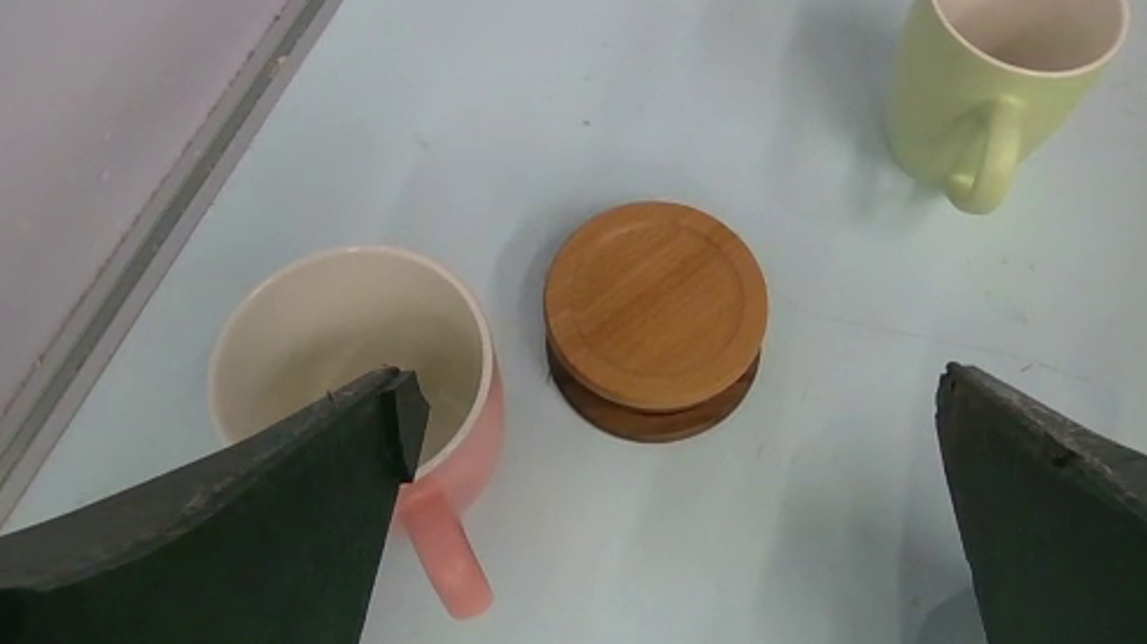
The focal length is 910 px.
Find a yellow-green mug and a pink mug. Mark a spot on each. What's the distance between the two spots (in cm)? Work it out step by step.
Yellow-green mug: pixel (1017, 22), depth ≈ 40.4 cm
Pink mug: pixel (343, 313), depth ≈ 30.4 cm
Difference across the image ≈ 29.2 cm
Depth difference = 40.4 - 30.4 = 10.0 cm
Total distance = sqrt(difference across the image^2 + depth difference^2) = sqrt(29.2^2 + 10.0^2) = 30.9 cm
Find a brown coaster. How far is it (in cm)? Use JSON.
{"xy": [635, 425], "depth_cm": 36.0}
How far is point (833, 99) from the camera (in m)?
0.457
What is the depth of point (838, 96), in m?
0.458
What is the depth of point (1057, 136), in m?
0.455
